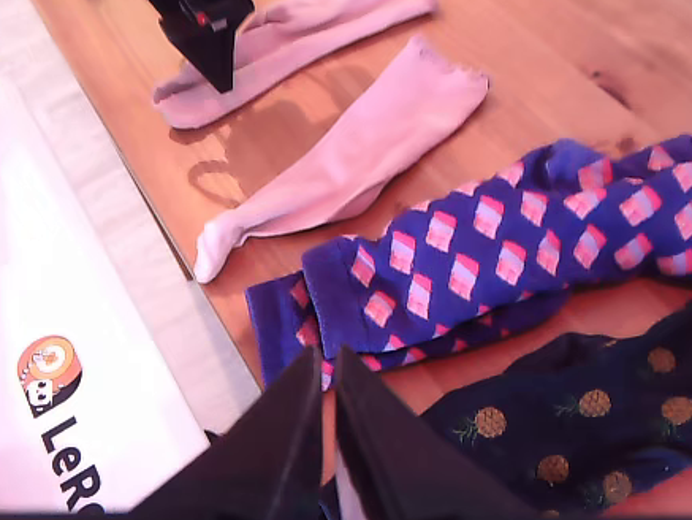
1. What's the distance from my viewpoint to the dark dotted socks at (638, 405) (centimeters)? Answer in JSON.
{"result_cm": 36.7}
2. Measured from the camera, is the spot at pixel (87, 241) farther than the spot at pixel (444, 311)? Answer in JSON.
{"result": true}
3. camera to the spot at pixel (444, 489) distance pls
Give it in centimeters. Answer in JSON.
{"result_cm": 8.5}
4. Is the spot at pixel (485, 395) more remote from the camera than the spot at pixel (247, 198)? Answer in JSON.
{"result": false}
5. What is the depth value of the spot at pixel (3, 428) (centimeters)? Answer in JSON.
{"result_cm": 40.3}
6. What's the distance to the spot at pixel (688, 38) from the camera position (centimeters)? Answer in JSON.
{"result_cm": 54.5}
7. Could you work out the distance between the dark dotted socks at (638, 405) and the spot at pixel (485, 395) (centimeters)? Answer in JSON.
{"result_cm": 7.7}
